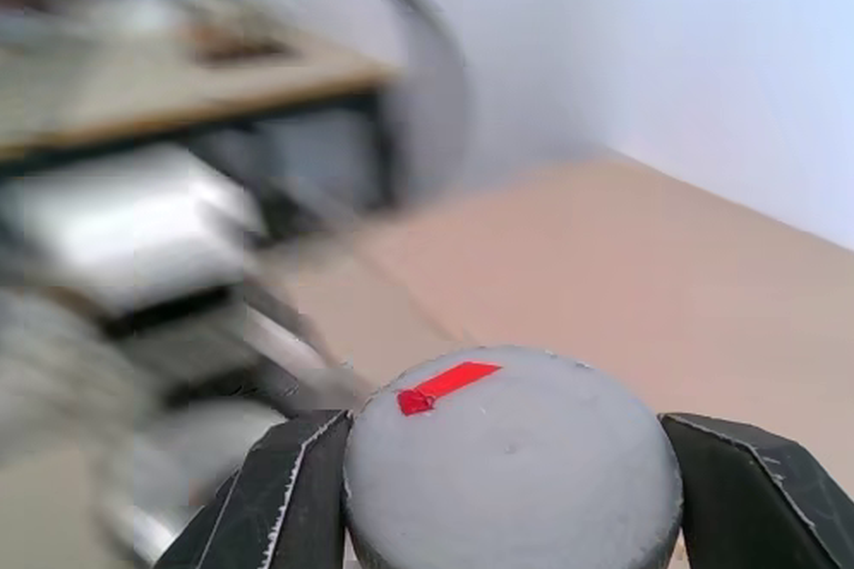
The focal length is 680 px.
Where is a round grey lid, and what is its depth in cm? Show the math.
Pixel: (513, 489)
Edges: (345, 497), (681, 497)
Span in the image = 681 - 345 = 336 px
Real span ≈ 4.6 cm
Distance = focal length · real span / span in the image = 680 · 4.6 / 336 = 9.3 cm
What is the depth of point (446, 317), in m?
0.572
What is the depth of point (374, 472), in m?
0.095
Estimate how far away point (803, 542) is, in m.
0.066
